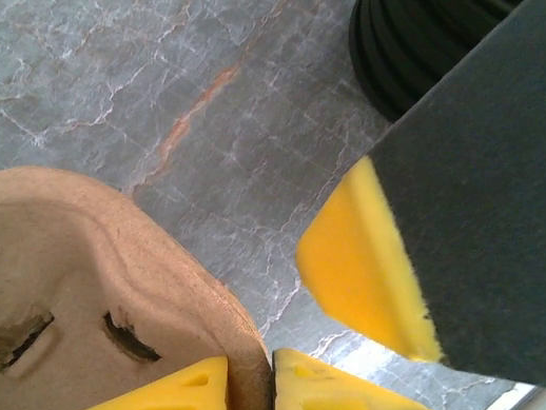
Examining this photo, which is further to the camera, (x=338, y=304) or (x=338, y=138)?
(x=338, y=138)

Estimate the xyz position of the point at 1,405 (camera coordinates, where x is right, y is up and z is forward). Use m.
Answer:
(-0.085, -0.063, 0.123)

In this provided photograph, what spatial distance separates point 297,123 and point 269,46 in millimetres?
40

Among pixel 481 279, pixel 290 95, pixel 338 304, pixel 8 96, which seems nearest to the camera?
pixel 481 279

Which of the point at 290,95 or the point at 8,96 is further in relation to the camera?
the point at 290,95

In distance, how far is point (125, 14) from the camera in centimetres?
18.4

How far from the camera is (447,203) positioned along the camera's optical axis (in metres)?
0.062

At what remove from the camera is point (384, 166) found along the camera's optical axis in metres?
0.066

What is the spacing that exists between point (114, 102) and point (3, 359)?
107 mm

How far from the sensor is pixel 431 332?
0.209ft

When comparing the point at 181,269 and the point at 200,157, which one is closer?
the point at 181,269

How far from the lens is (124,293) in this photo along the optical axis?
0.098 m

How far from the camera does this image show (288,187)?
18.5 centimetres

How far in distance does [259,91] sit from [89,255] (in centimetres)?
11.5

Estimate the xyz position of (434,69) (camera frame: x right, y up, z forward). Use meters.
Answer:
(0.057, 0.048, 0.150)

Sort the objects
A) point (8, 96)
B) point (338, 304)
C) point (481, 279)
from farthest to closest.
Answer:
1. point (8, 96)
2. point (338, 304)
3. point (481, 279)

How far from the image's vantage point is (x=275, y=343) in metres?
0.170

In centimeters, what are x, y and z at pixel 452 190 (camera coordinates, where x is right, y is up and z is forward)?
(2.6, 0.2, 6.2)

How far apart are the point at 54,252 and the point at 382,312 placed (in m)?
0.088

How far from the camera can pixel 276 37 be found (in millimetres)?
199

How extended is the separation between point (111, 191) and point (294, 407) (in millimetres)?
66

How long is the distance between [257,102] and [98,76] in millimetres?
70

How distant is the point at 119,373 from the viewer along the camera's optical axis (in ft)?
0.412
